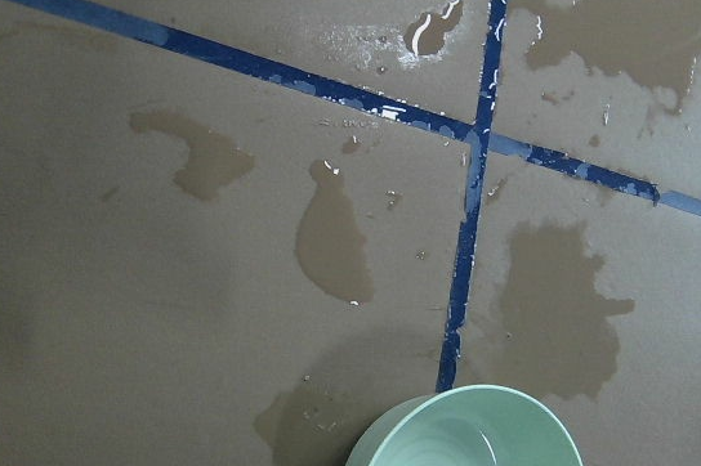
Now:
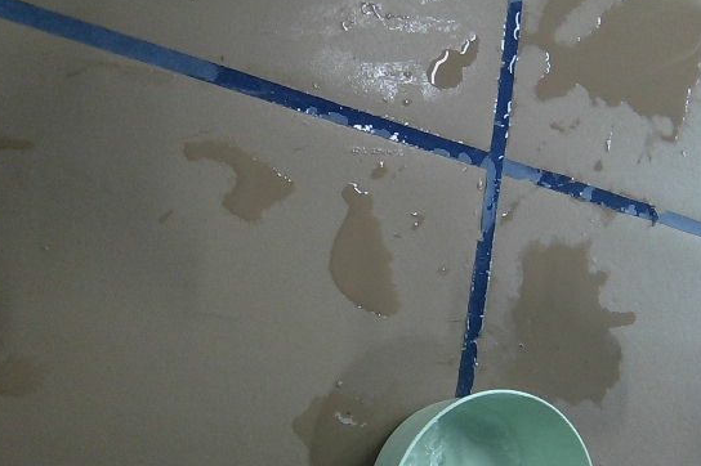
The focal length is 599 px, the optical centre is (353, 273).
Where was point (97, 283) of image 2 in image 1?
[31, 269]
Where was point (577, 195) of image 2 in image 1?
[571, 172]
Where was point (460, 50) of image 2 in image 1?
[442, 14]
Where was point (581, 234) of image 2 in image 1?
[575, 216]
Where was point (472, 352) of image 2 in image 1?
[454, 343]
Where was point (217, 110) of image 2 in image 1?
[167, 77]
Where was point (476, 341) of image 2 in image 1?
[458, 332]
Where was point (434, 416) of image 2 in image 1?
[409, 413]
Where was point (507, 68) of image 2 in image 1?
[493, 34]
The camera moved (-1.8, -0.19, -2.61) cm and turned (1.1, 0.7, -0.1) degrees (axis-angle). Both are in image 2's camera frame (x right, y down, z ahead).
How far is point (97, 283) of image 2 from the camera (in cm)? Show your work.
In image 1: (31, 269)
Lens distortion: small
With the camera's turn undone = (31, 269) rotated by (-1.1, -0.7, 0.1) degrees = (21, 280)
Disparity in x = 21 − 97 = -76 px
Pixels from centre = 21 − 353 = -332 px
Depth = (focal length × move right − pixels from centre × move ahead) / disparity = (599 × (-1.8) − (-332) × (-2.61)) / (-76) = (-1078.2 − 866.52) / (-76) = -1944.72 / (-76) = 25.6 cm
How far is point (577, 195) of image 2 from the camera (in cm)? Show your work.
In image 1: (571, 172)
Lens distortion: small
With the camera's turn undone = (571, 172) rotated by (-1.1, -0.7, 0.1) degrees = (562, 185)
Disparity in x = 562 − 577 = -15 px
Pixels from centre = 562 − 353 = 209 px
Depth = (focal length × move right − pixels from centre × move ahead) / disparity = (599 × (-1.8) − 209 × (-2.61)) / (-15) = (-1078.2 − (-545.49)) / (-15) = -532.71 / (-15) = 35.5 cm
